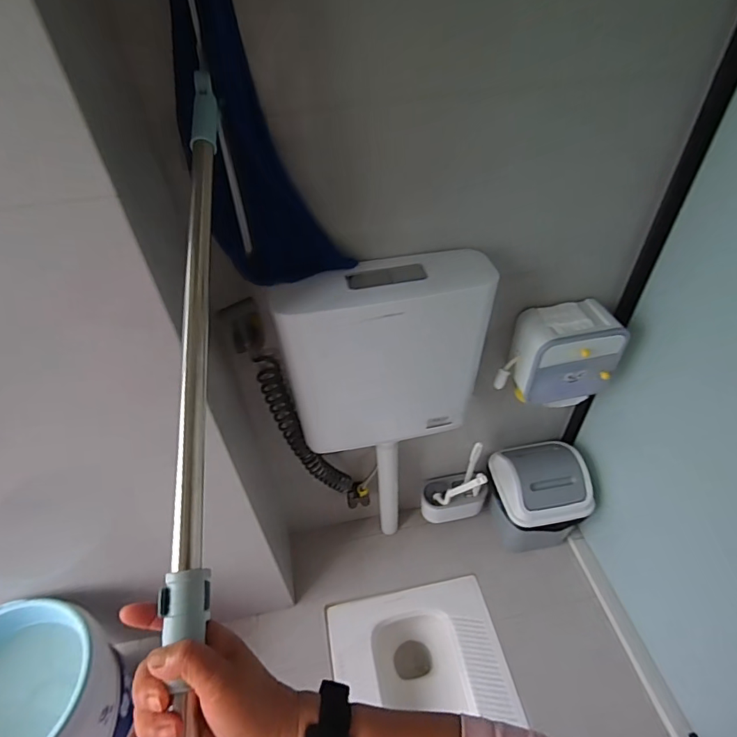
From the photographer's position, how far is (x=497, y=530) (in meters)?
1.344

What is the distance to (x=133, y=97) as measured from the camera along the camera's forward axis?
1.859 feet

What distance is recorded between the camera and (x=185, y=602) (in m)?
0.324

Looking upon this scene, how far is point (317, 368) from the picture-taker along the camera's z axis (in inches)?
30.96

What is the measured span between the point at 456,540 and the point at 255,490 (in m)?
0.623

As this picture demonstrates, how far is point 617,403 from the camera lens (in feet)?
3.554

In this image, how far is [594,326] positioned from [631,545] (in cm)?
61.0

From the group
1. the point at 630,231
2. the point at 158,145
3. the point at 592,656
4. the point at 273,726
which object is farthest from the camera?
the point at 592,656

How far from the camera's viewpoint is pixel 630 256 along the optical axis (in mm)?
899

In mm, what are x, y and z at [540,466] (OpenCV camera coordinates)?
(427, 244, 1142)

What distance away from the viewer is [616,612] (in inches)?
45.93

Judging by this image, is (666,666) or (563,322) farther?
(666,666)

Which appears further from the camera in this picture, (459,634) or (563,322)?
(459,634)

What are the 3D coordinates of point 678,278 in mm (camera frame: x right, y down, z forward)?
(563, -163, 835)

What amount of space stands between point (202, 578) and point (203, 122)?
1.586 feet

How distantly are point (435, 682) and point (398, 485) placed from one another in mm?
537

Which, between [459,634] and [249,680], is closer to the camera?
[249,680]

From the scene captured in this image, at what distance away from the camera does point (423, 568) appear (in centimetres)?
132.7

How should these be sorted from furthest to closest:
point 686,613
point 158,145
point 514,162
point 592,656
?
point 592,656 → point 686,613 → point 514,162 → point 158,145

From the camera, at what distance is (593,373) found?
0.934m

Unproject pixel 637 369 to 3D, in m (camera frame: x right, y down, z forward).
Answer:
(0.587, 0.002, 1.001)

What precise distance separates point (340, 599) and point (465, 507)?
1.378 feet

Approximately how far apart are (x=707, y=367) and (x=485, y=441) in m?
0.552
